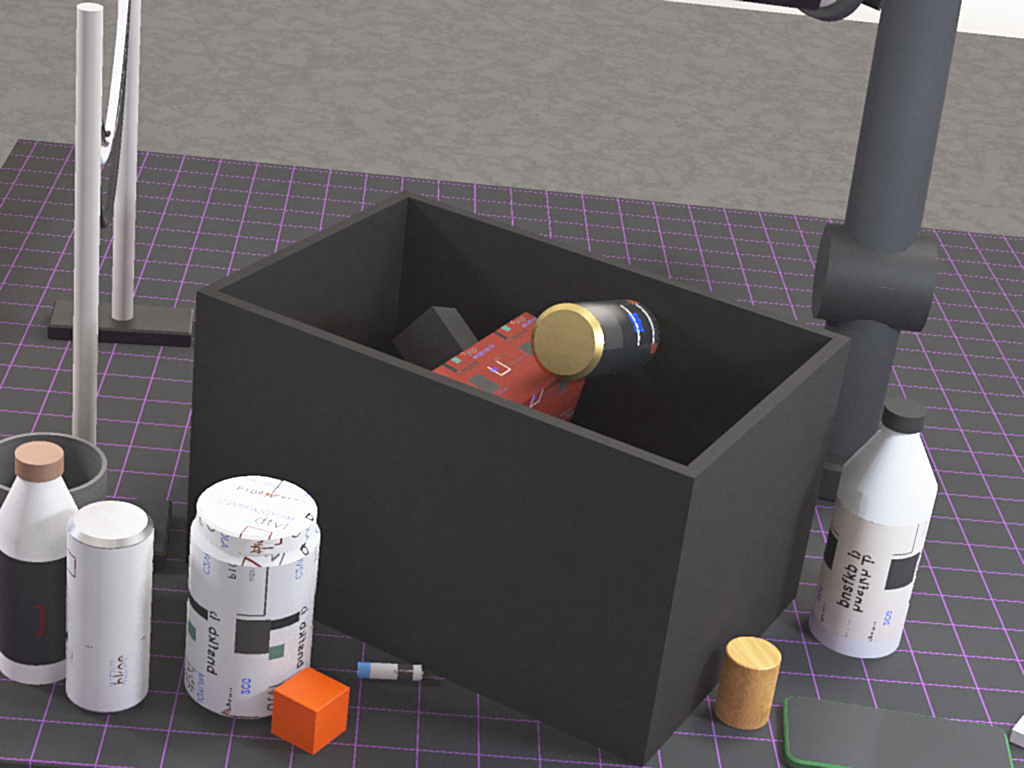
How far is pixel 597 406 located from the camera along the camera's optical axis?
4.926ft

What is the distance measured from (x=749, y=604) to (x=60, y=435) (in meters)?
0.496

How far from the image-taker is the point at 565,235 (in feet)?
6.767

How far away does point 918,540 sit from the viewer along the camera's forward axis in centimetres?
138.3

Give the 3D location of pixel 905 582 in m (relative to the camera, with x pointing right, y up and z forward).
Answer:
(0.282, -0.142, 1.396)

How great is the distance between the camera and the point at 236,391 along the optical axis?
4.407 ft

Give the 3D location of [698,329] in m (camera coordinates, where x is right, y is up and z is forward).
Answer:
(0.137, 0.040, 1.431)

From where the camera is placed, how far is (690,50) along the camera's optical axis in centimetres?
536.5

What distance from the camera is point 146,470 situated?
1539 mm

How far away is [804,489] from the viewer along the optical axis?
1.402 metres

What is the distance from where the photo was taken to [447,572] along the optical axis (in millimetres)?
1302

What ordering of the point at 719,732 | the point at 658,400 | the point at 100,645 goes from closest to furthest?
the point at 100,645 → the point at 719,732 → the point at 658,400

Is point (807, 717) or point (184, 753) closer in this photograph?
point (184, 753)

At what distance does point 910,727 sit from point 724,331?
1.018 ft

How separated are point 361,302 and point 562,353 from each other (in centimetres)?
24.2

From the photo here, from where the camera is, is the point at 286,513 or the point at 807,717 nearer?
the point at 286,513

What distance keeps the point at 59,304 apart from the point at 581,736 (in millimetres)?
711
